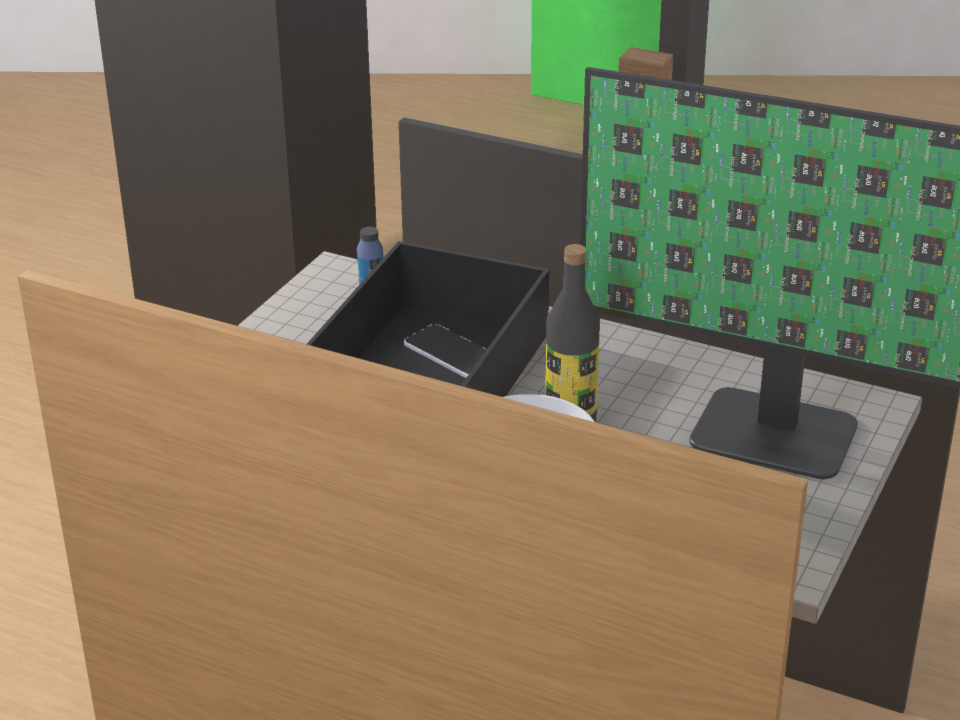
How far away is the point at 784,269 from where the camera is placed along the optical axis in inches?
93.46

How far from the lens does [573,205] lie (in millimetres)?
3086

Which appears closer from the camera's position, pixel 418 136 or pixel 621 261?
pixel 621 261

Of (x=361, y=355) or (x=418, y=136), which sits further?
(x=418, y=136)

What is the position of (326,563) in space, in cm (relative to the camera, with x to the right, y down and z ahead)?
(-20.4, 27.0, 227.8)

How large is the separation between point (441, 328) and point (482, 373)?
0.293 meters

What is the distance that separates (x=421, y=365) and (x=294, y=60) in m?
1.155

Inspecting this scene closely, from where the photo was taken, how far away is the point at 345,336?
2635 mm

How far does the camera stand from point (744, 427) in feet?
8.280

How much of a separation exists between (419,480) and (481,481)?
0.090 meters

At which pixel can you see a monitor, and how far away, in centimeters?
(774,245), 236.1 centimeters

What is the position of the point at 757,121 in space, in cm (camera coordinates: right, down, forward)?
(36.8, -31.7, 227.7)

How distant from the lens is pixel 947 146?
2.190 m

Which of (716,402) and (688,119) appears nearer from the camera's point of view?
(688,119)

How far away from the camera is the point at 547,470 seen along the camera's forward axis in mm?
2021

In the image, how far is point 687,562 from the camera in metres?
1.994

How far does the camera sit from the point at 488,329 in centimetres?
277.3

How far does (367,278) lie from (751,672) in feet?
3.136

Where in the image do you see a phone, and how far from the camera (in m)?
(446,348), 2.710 m
